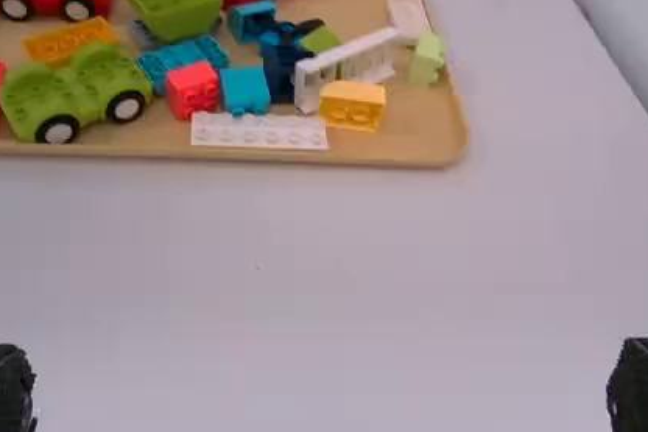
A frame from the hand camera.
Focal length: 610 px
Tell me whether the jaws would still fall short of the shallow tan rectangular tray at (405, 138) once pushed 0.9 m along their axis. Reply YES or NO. NO.
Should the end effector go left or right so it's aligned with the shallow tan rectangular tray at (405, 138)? Right.
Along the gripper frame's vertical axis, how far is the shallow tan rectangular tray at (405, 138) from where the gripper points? 0.120 m down.
